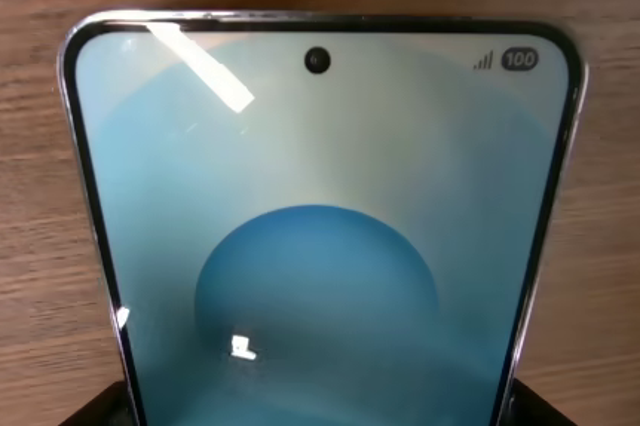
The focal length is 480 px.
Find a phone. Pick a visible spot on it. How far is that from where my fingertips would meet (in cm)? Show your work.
Where the fingertips would meet: at (311, 407), depth ≈ 9.5 cm
Phone: at (322, 152), depth ≈ 6.7 cm
Ahead = object depth - fingertip depth = 6.7 - 9.5 = -2.8 cm
Right of the fingertips ≈ 0.2 cm
Down from the fingertips ≈ -4.6 cm
Straight-line distance = sqrt(ahead^2 + right^2 + down^2) = sqrt((-2.8)^2 + 0.2^2 + (-4.6)^2) = 5.4 cm
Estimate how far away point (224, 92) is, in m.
0.064
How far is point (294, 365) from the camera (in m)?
0.083
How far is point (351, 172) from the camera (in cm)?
6.9
